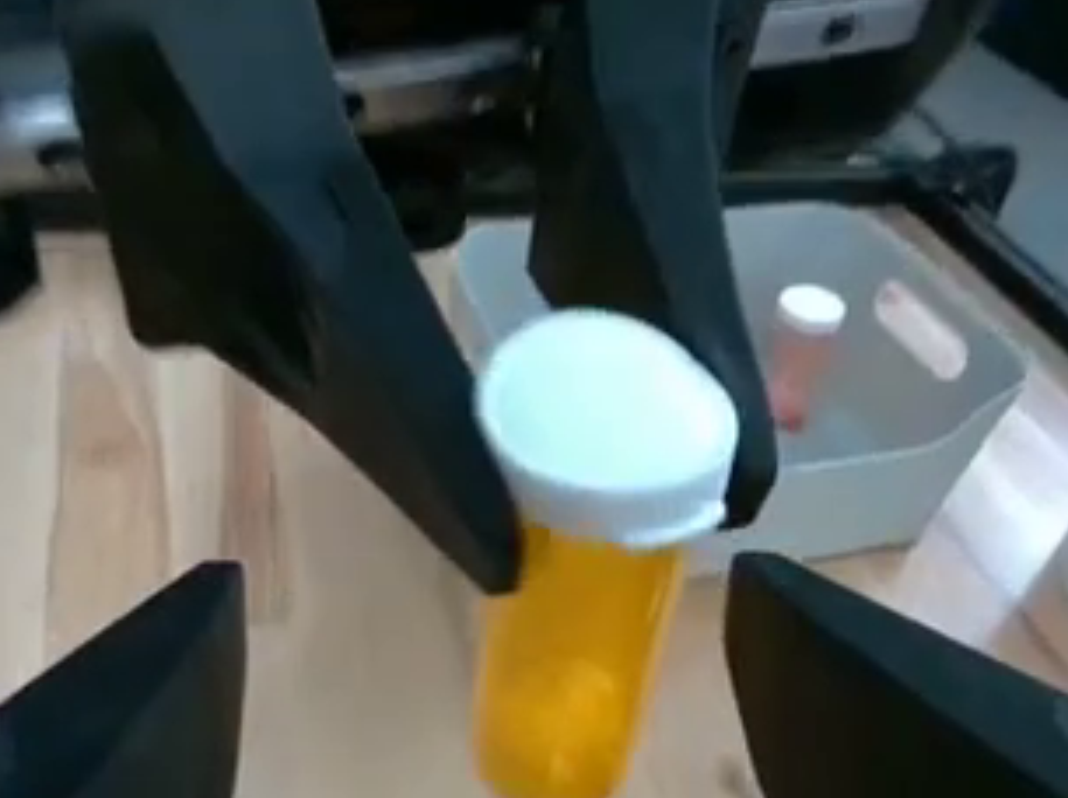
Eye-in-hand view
- need width of the white cap seen at (607, 414)
I need it in centimeters.
- 2.5 cm
